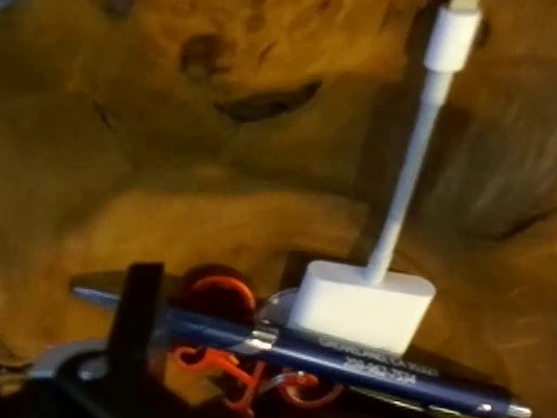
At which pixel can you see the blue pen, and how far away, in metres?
(306,352), 0.221 metres

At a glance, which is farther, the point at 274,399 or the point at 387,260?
the point at 274,399

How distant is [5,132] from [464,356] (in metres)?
0.15

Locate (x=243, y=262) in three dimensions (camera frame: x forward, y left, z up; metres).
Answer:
(0.226, 0.010, -0.016)

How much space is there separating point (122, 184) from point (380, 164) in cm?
6.9

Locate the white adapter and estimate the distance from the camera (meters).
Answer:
(359,305), 0.223 meters

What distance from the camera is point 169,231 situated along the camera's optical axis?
21.4cm

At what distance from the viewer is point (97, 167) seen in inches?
7.91

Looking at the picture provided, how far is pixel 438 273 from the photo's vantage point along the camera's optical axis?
226 millimetres

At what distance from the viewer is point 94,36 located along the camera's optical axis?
16.5cm

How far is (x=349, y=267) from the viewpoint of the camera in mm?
223

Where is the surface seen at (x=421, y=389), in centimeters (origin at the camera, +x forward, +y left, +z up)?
(23.0, -4.2, -5.3)

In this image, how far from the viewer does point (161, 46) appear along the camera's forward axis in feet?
0.56

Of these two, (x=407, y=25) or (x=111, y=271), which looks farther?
(x=111, y=271)

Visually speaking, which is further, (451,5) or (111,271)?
(111,271)

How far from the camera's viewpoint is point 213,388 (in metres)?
0.24

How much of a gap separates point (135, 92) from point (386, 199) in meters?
0.07

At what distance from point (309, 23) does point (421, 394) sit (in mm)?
118

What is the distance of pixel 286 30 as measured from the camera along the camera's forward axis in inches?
6.75
